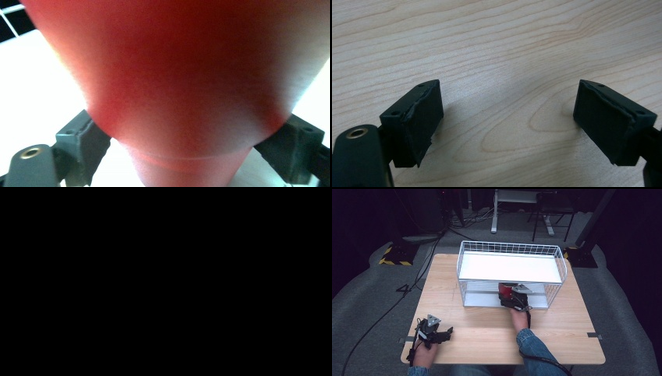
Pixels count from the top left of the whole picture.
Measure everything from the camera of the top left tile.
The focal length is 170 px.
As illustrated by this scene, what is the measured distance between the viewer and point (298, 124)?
2.62 inches

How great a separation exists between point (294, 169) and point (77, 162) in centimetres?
8.6

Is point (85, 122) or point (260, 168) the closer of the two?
point (85, 122)

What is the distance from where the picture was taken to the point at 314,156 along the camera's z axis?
0.065 meters

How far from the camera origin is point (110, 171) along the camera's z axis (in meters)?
0.132

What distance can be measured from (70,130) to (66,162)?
0.012m

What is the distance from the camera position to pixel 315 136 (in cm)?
6.3

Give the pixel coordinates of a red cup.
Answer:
(187,78)

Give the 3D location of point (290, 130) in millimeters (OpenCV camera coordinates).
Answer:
(50, 15, 67)

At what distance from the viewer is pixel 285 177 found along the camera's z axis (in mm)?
71

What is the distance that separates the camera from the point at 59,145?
64mm

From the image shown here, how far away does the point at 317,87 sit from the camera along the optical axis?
7.47 inches

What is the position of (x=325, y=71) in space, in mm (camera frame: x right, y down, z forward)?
(200, -26, 209)

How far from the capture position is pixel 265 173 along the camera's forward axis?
126mm

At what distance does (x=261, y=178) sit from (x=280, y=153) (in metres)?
0.066
